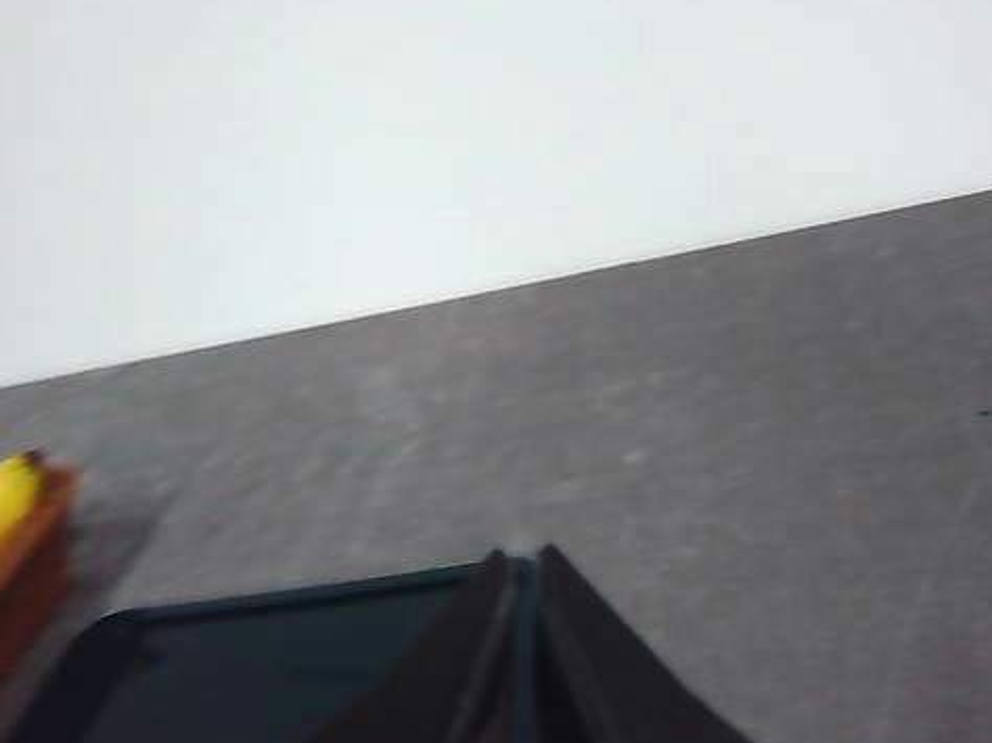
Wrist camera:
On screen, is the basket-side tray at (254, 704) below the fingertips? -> yes
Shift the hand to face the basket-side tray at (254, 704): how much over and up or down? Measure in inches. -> left 4.9 inches, then down 9.4 inches
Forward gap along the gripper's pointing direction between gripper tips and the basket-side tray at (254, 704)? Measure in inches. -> 9.8 inches
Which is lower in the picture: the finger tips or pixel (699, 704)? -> pixel (699, 704)
